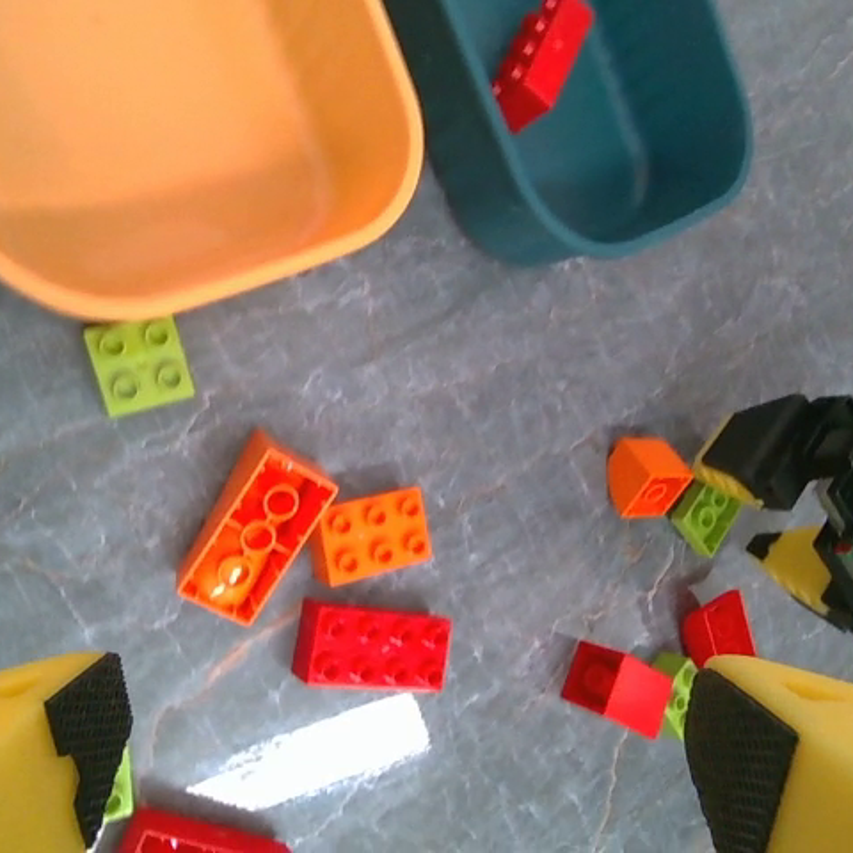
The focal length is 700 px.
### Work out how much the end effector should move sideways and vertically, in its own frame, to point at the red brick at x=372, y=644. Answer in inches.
left: 0.6 in, down: 5.3 in

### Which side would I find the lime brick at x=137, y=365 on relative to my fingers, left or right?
left

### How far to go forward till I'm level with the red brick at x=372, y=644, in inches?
6.0 in

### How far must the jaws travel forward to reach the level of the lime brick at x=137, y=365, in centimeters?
16.6 cm

